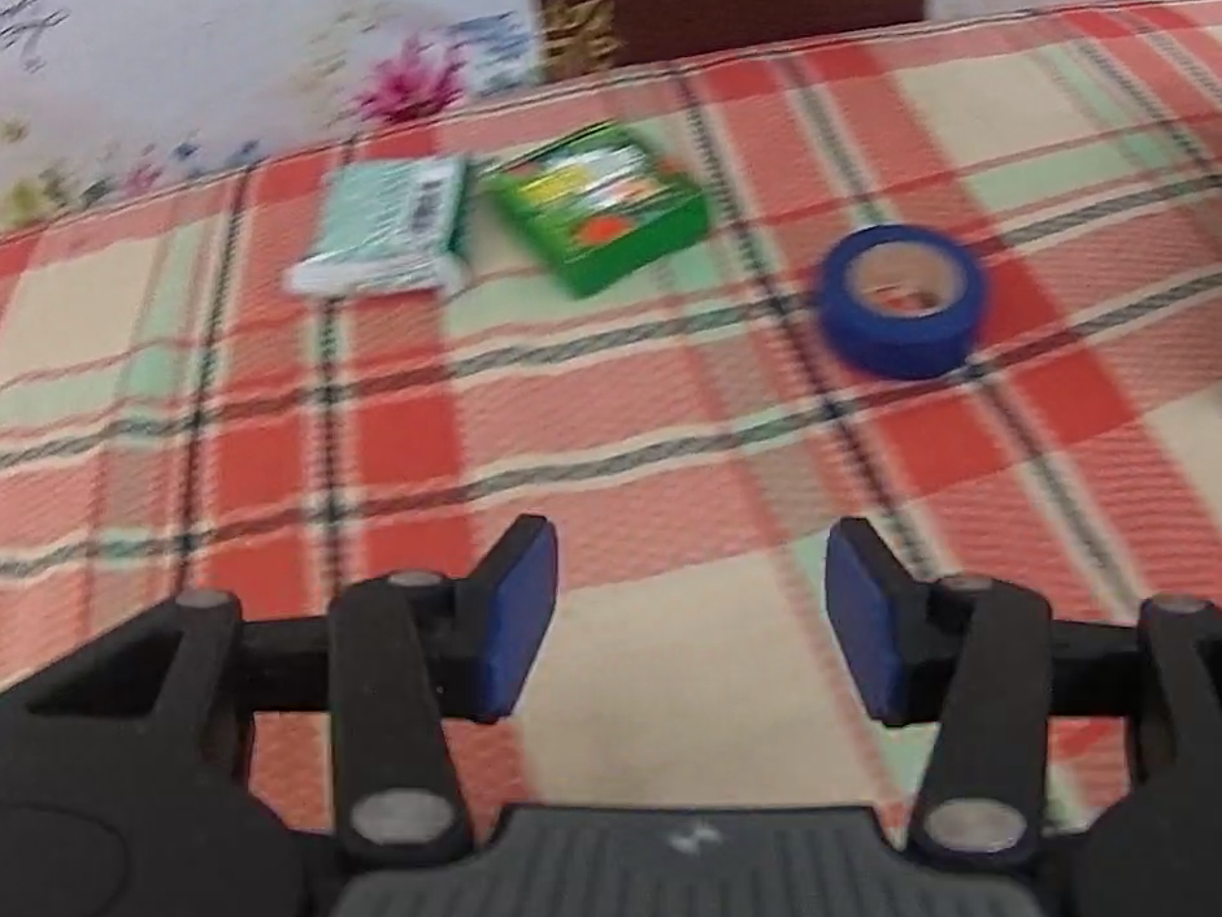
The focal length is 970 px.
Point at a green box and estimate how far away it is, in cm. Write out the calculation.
Location: (594, 205)
Edge pixels: (520, 242), (674, 163)
Size in the image = √((674 − 520)² + (242 − 163)²) = 173 px
Actual size ≈ 6.0 cm
Depth = focal length × actual size ÷ size in the image = 970 × 6.0 ÷ 173 = 33.6 cm
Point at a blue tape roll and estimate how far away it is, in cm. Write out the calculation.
Location: (905, 303)
Edge pixels: (811, 291), (986, 313)
Size in the image = √((986 − 811)² + (313 − 291)²) = 176 px
Actual size ≈ 5.4 cm
Depth = focal length × actual size ÷ size in the image = 970 × 5.4 ÷ 176 = 29.8 cm
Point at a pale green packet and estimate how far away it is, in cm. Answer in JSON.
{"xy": [386, 231], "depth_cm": 30.8}
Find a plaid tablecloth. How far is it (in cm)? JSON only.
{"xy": [68, 413], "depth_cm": 27.8}
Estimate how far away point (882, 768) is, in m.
0.195
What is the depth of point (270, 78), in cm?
38.8
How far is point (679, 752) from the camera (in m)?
0.200
